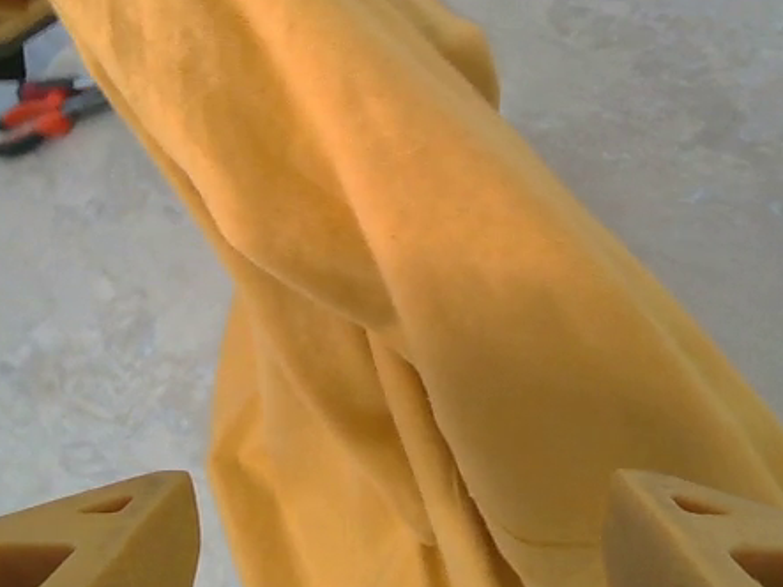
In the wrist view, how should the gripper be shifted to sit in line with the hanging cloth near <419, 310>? Go 0.3 cm to the right and 1.3 cm up.
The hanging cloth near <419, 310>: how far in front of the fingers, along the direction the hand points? About 2.9 cm.
